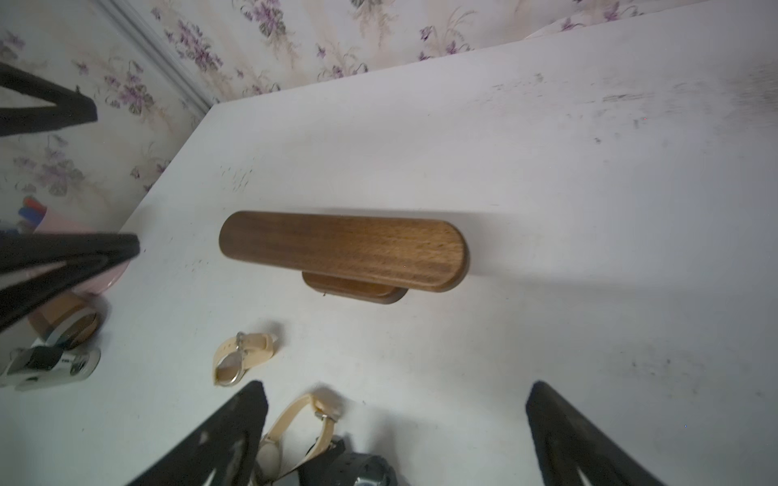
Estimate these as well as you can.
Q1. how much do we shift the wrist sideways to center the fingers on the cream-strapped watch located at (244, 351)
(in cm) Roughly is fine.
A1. 15 to the left

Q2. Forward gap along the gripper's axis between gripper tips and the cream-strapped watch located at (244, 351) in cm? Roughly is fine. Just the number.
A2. 14

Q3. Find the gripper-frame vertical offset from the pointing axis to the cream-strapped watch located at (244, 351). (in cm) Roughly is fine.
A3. 13 down

